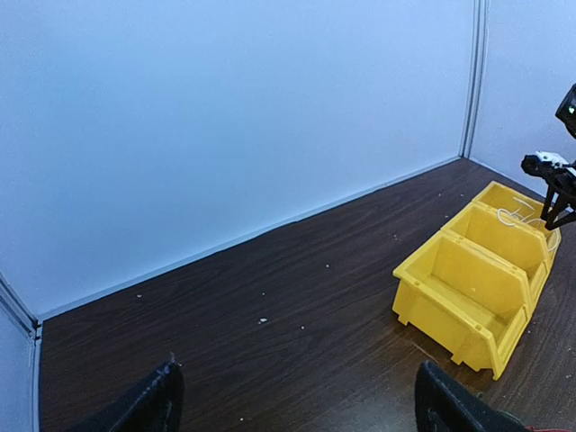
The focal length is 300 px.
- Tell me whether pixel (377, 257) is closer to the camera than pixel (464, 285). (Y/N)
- N
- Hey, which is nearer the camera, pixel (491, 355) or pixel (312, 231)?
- The nearer to the camera, of pixel (491, 355) and pixel (312, 231), is pixel (491, 355).
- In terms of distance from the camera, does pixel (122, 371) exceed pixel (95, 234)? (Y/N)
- N
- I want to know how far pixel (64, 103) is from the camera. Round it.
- Seen from the camera, pixel (64, 103) lies at a depth of 0.31 m.
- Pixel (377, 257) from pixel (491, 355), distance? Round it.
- The estimated distance from pixel (491, 355) to pixel (377, 257) is 0.25 m.
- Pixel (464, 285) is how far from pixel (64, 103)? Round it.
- The distance separating pixel (64, 103) and pixel (464, 285) is roughly 0.62 m.
